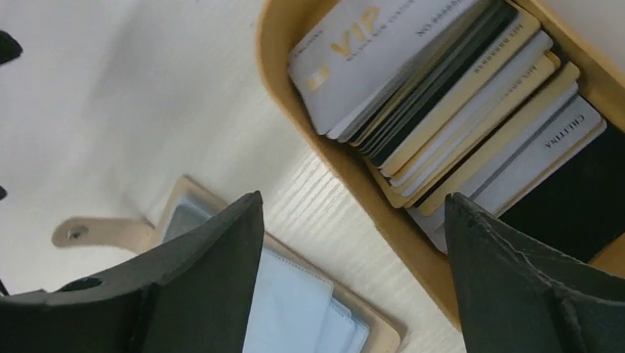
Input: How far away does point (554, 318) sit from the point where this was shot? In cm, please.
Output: Roughly 6.4 centimeters.
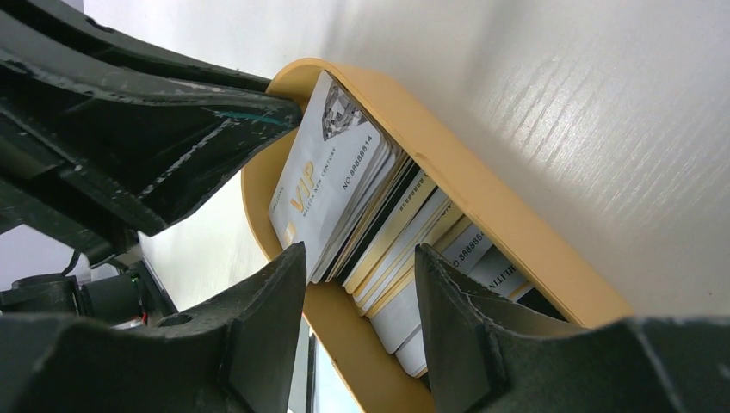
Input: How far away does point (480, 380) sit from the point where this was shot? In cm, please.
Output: Roughly 6.6 centimeters.
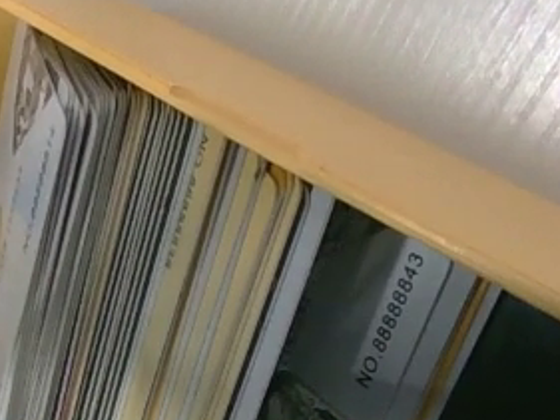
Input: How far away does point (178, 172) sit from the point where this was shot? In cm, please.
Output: Roughly 13.4 centimeters.
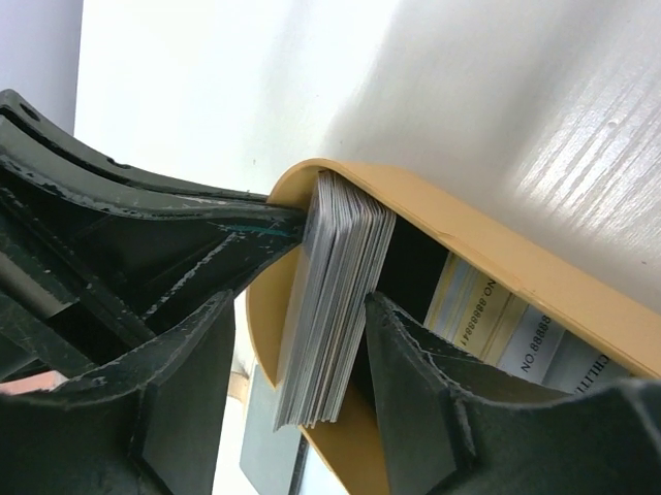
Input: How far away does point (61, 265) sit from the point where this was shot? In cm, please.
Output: Roughly 13.0 centimeters.
